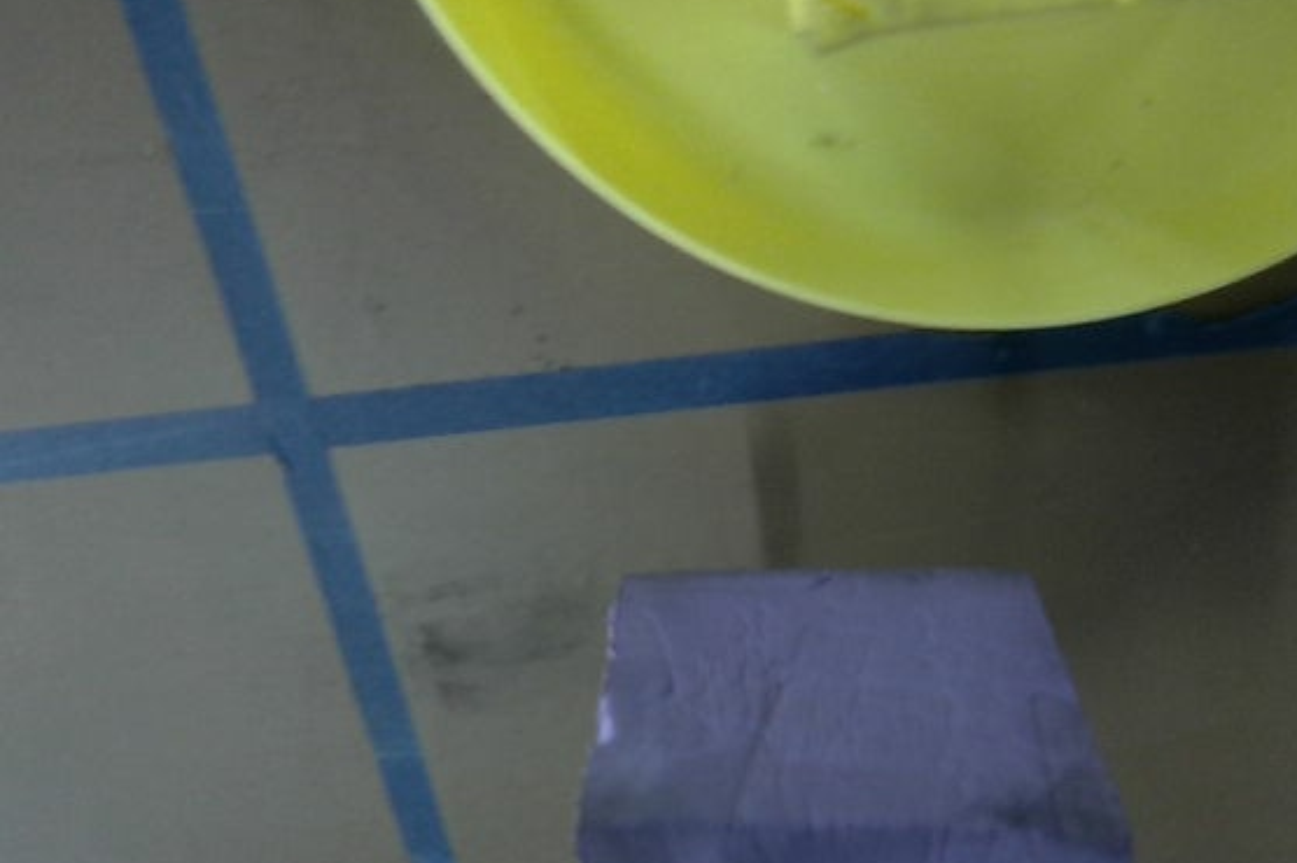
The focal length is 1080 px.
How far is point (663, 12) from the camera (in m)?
0.17
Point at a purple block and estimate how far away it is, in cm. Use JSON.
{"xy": [852, 819], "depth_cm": 11.4}
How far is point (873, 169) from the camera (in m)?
0.18
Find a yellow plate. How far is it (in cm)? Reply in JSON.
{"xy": [1081, 164], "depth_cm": 17.4}
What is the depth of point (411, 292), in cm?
19.1
